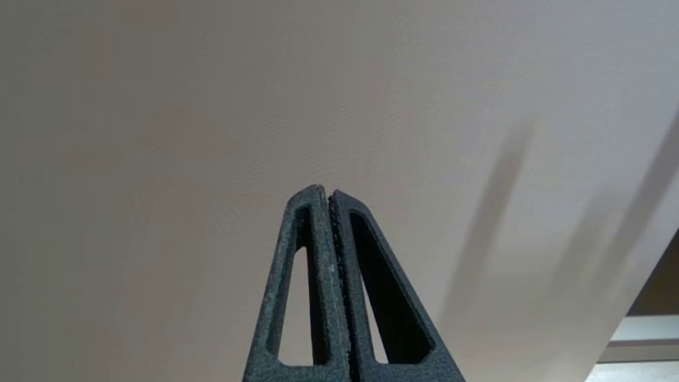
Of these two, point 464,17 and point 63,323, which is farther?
point 63,323

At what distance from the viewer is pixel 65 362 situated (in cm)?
61.6

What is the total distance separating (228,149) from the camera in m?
0.48

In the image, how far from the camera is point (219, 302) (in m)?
0.59

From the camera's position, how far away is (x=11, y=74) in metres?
0.41

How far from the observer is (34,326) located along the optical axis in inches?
22.50

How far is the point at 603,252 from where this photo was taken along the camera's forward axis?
641mm

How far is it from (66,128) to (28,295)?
0.738 feet

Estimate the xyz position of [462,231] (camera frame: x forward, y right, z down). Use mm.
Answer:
(584, 128, 44)

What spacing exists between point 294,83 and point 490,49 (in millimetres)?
164

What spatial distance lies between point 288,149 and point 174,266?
18.4 centimetres

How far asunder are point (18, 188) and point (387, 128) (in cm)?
34.4

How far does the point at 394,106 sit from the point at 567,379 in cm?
55.3

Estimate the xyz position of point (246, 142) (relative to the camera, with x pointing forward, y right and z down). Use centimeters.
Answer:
(47.6, -8.5, -4.4)

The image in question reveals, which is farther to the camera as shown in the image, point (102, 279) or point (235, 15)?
point (102, 279)

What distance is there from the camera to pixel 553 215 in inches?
23.27

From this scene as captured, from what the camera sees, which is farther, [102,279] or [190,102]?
[102,279]

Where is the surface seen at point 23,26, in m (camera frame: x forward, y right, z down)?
(0.386, -0.239, -0.125)

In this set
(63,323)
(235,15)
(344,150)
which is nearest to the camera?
(235,15)

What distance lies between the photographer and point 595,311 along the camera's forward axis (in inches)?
27.86

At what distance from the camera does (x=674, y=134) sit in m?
0.55

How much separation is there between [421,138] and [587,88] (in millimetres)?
150

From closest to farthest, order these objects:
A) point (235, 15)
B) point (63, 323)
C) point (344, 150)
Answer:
1. point (235, 15)
2. point (344, 150)
3. point (63, 323)
